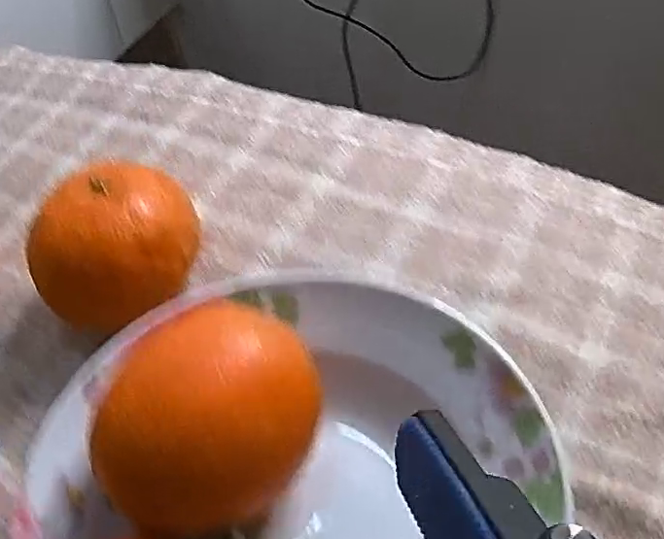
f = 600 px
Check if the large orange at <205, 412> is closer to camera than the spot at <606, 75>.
Yes.
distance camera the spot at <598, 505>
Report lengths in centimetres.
19.1 cm.
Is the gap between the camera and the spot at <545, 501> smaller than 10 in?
Yes.
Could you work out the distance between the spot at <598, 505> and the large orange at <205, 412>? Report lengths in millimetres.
146 mm.
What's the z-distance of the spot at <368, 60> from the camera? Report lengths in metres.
0.609 m.
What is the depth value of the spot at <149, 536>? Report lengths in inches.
6.4 in.
